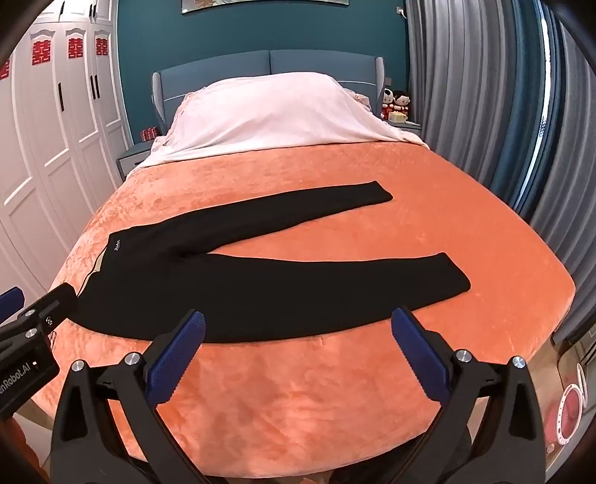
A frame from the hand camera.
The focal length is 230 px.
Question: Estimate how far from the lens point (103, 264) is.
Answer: Roughly 0.459 m

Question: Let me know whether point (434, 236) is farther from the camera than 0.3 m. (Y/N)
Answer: Y

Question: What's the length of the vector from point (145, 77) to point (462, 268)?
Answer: Roughly 2.463 m

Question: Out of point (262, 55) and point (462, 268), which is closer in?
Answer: Point (462, 268)

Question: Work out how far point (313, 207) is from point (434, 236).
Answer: Roughly 0.345 m

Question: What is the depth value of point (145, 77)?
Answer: Roughly 1.268 m

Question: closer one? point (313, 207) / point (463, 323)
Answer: Point (463, 323)

